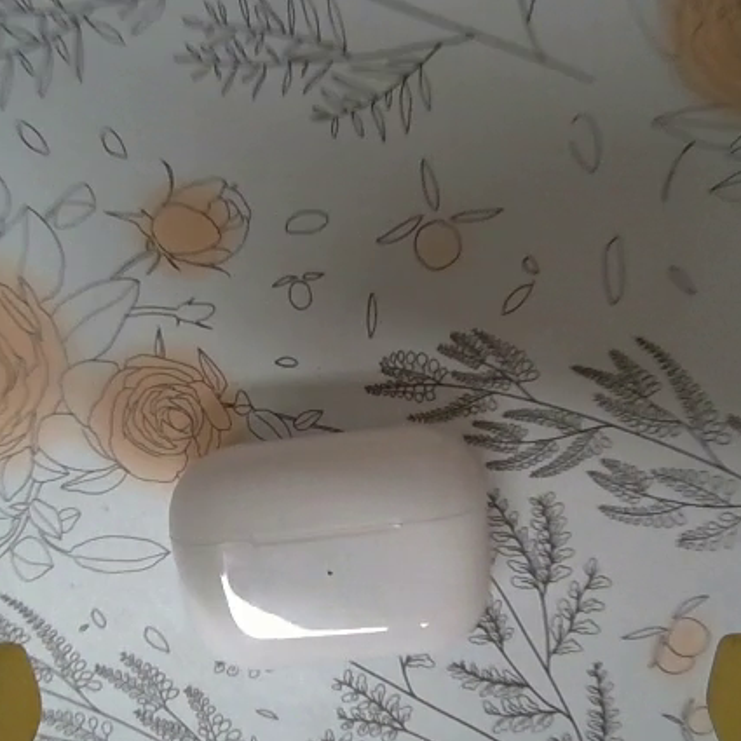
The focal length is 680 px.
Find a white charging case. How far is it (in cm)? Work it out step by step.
Location: (328, 546)
Edges: (177, 561), (486, 532)
Size in pixels = √((486 - 177)² + (561 - 532)²) = 310 px
Actual size ≈ 5.9 cm
Depth = focal length × actual size / size in pixels = 680 × 5.9 / 310 = 12.9 cm
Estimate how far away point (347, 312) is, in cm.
13.5
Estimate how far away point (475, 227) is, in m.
0.132
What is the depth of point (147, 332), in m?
0.136
